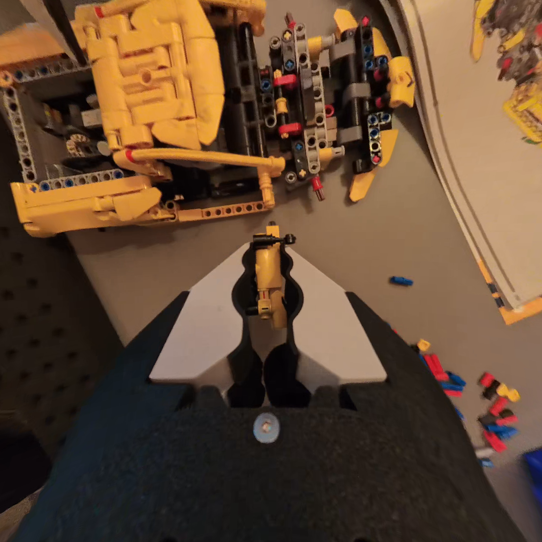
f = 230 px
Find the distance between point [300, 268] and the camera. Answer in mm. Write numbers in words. one hundred nine millimetres
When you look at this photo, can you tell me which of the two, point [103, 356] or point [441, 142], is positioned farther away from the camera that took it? point [103, 356]
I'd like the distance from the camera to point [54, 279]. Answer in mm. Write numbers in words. one hundred seventy-seven millimetres
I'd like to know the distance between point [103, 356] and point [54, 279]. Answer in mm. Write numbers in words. seventy-two millimetres
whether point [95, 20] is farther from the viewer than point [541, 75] no
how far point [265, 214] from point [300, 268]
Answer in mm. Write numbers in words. eighty-three millimetres
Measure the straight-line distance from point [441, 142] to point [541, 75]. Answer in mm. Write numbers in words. sixty-nine millimetres
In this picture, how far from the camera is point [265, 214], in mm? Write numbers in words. one hundred seventy-eight millimetres
